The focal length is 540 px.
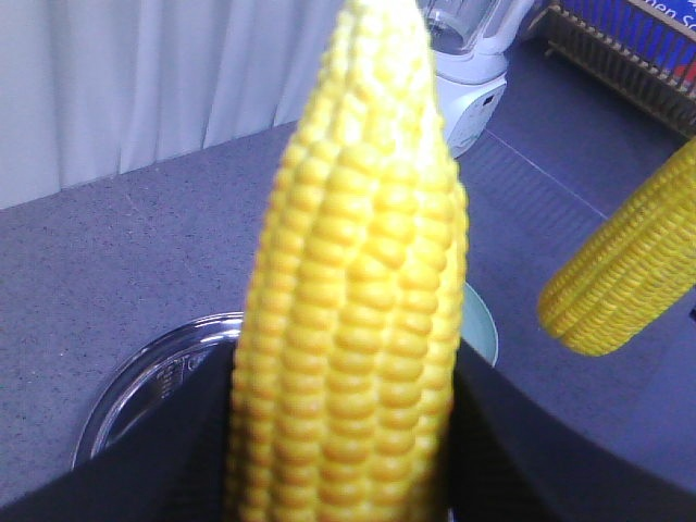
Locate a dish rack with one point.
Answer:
[630, 53]

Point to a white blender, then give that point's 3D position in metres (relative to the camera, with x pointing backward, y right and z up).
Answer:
(467, 65), at (-0.800, 0.195, 0.252)

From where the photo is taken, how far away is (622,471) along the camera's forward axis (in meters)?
0.067

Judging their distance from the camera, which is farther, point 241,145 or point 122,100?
point 241,145

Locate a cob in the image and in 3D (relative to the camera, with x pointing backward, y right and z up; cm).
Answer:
[359, 272], at (-8.9, 0.4, -0.6)

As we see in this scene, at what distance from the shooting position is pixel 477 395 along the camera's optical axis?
9.0 centimetres

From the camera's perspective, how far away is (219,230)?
66.5 cm

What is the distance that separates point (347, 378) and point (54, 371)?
19.54 inches

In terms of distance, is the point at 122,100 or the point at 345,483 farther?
the point at 122,100

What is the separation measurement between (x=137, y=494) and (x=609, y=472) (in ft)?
0.188

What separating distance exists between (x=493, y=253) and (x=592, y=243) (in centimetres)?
51.8

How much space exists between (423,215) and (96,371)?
0.501m

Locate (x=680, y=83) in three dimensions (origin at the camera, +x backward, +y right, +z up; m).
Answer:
(-1.147, 0.732, 0.323)

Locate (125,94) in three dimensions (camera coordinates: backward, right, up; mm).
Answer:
(-612, -239, 160)

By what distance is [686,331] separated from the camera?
0.824m

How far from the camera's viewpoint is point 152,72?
0.598m

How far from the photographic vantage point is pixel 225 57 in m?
0.668

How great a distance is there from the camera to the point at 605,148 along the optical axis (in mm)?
1125

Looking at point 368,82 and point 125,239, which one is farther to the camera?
point 125,239

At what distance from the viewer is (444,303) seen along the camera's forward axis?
9.4 cm
